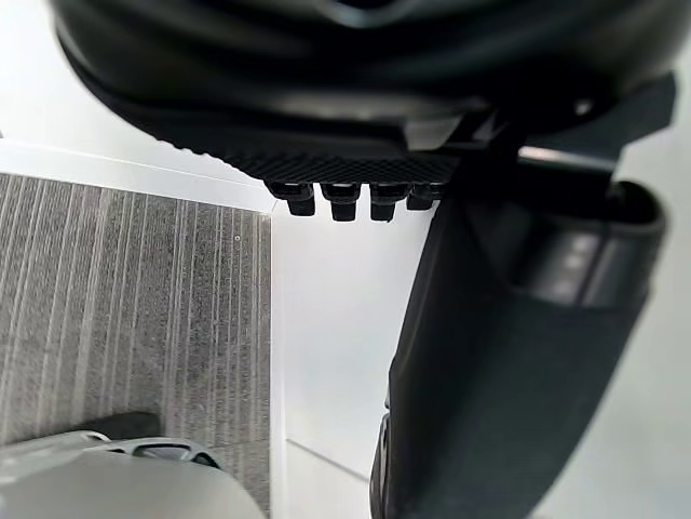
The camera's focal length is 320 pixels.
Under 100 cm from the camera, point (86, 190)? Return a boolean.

true

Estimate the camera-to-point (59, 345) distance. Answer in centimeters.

Point (59, 345) appears at a camera distance of 48.1 cm.

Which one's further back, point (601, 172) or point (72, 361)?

Between point (601, 172) and point (72, 361), the one lying at greater depth is point (72, 361).

